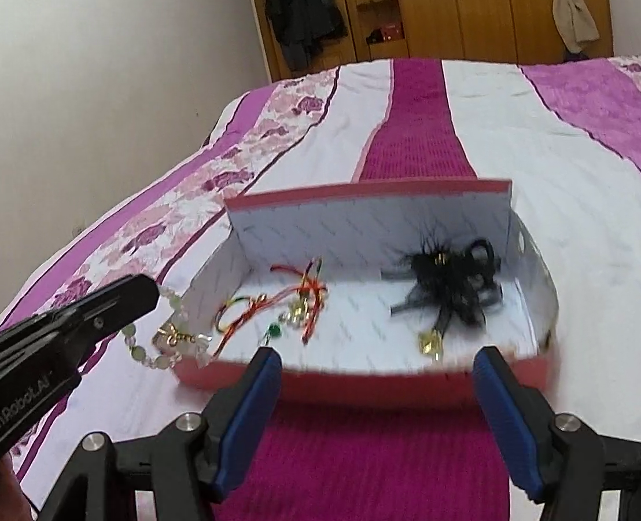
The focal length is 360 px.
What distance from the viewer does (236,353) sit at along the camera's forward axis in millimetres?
278

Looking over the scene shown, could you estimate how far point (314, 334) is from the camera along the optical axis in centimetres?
27.6

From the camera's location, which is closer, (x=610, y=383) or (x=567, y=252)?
(x=610, y=383)

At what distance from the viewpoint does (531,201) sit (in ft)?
1.180

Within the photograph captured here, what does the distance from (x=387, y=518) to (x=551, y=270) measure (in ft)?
0.769

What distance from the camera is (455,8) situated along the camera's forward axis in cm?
186.9

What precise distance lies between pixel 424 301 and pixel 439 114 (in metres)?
0.715

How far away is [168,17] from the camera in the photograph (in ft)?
6.013

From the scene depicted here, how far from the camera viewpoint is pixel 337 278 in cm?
33.1

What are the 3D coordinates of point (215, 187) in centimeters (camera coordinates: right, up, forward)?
(-20.7, 14.0, 66.3)

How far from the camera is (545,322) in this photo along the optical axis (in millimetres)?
196

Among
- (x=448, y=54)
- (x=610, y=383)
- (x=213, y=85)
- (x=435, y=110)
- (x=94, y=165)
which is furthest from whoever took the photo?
(x=213, y=85)

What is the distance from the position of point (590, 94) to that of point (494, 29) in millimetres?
1638

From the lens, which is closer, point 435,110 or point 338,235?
point 338,235

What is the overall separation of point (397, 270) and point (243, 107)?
1.142 m

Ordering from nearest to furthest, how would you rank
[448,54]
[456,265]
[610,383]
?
[610,383] → [456,265] → [448,54]

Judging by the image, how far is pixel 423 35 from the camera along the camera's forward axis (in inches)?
81.05

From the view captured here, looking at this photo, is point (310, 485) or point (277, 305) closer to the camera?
point (310, 485)

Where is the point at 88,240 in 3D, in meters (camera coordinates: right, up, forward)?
(-0.504, 0.042, 0.644)

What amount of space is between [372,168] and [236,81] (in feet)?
8.480

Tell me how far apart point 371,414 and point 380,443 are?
0.070ft

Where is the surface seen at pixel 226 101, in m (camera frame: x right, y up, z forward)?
(-0.775, 1.237, 2.535)

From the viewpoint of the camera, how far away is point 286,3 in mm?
2506
